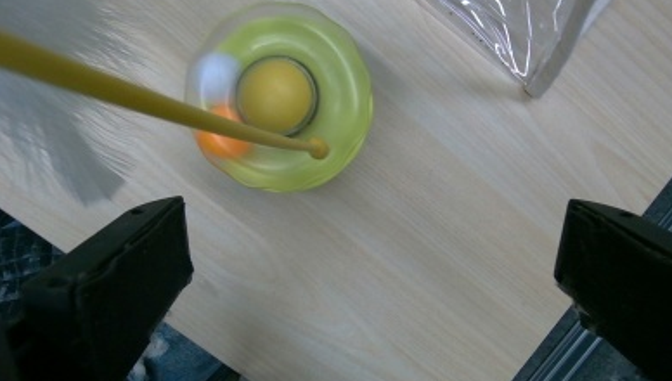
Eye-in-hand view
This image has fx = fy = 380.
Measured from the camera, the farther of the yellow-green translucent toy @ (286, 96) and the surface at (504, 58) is the surface at (504, 58).
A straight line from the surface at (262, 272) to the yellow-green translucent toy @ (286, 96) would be 11.8 cm long.
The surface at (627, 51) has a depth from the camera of 23.8 cm.
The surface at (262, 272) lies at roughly 23.0 cm from the camera.
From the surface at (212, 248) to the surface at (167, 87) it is 9.8 cm.
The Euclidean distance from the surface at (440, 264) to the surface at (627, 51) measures 18.2 cm.
